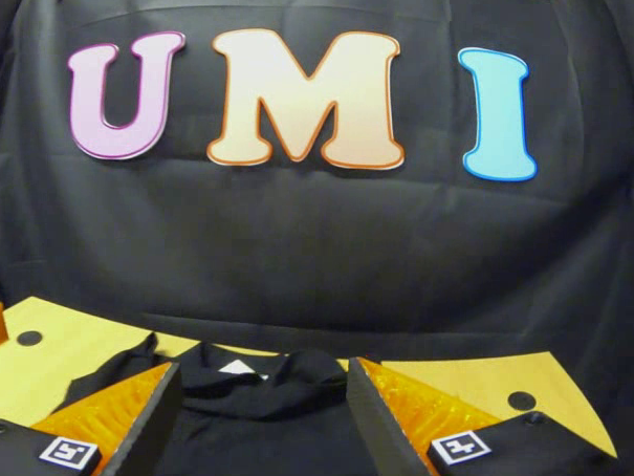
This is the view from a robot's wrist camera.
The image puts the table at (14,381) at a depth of 0.306m.
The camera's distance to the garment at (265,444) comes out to 0.300m.
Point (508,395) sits 0.409m from the camera.
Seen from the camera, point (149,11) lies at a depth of 0.519m.
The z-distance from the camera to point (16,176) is 0.607m.
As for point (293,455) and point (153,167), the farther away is point (153,167).
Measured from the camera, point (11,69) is 0.516m away.
